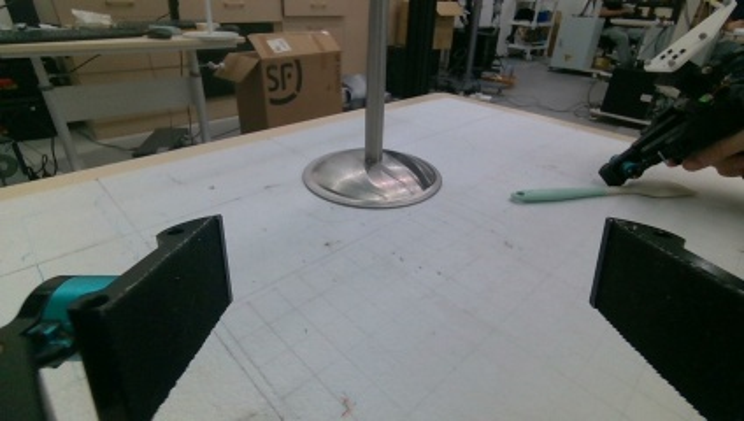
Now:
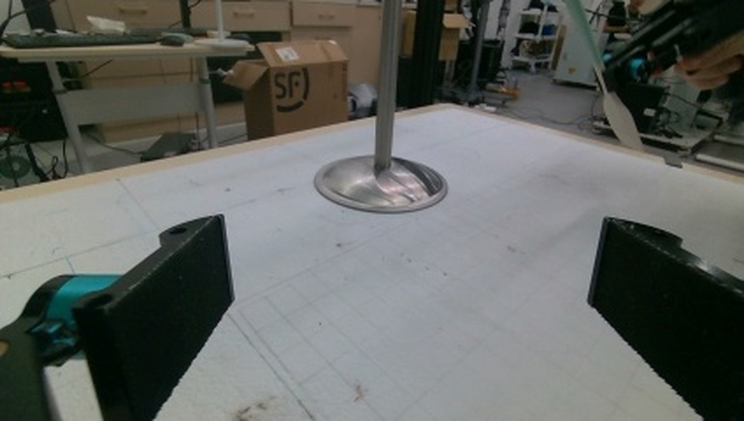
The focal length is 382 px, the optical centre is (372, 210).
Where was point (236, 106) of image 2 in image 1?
[228, 99]
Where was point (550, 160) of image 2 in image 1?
[547, 149]
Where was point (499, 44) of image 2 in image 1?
[494, 32]
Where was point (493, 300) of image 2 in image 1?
[490, 301]
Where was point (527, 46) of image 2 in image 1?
[522, 33]
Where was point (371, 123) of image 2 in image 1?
[361, 115]
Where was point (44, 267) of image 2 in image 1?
[11, 276]
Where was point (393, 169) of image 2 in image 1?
[385, 162]
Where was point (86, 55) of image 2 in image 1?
[71, 49]
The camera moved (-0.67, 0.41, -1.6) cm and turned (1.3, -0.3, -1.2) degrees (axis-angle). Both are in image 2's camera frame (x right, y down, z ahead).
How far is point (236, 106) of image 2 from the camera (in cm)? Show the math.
Match in image 1: (228, 99)
Lens distortion: small
Without the rotation = (228, 99) rotated by (-1.3, 0.3, 1.2) degrees = (233, 106)
Disparity in x = 233 - 236 = -3 px, too small to triangulate
Depth by eye ~ 263.6 cm
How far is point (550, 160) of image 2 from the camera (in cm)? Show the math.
Match in image 1: (547, 149)
Lens distortion: small
Without the rotation = (547, 149) rotated by (-1.3, 0.3, 1.2) degrees = (550, 161)
Disparity in y = 161 - 160 = 1 px, too small to triangulate
Depth by eye ~ 54.9 cm
